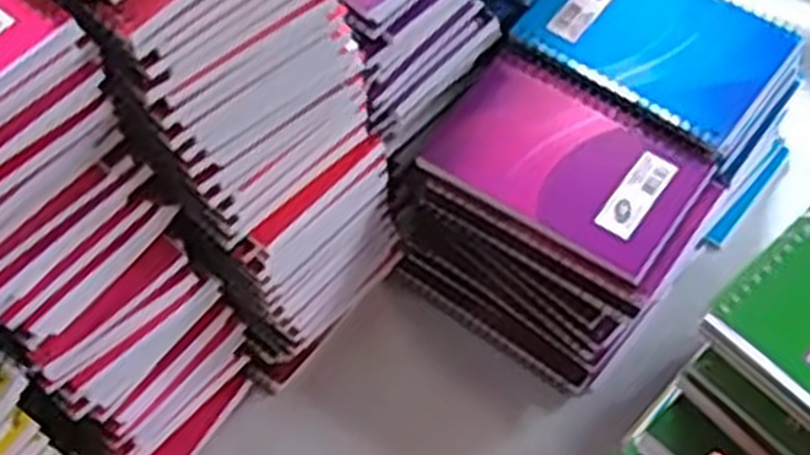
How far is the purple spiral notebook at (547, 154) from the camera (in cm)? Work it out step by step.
Edge pixels: (450, 109), (672, 236)
Physical size ≈ 12.9 cm
Size in pixels = sqrt((672 - 450)^2 + (236 - 109)^2) = 256 px
Focal length ≈ 1080 px
Depth = focal length * physical size / size in pixels = 1080 * 12.9 / 256 = 54.4 cm
